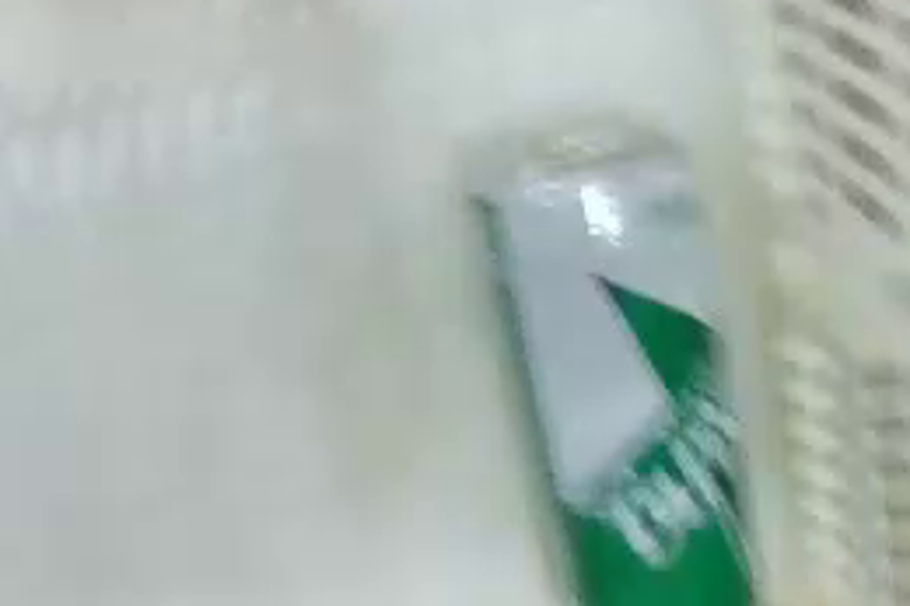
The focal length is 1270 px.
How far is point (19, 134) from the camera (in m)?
0.28
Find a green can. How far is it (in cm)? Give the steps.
Pixel: (593, 215)
Edges: (529, 415), (727, 369)
Apparent span = sqrt((727 - 529)^2 + (415 - 369)^2) = 203 px
Actual span ≈ 5.3 cm
Depth = focal length * actual span / apparent span = 1270 * 5.3 / 203 = 33.2 cm
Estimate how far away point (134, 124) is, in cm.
29.2
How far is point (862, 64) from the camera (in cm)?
26.1
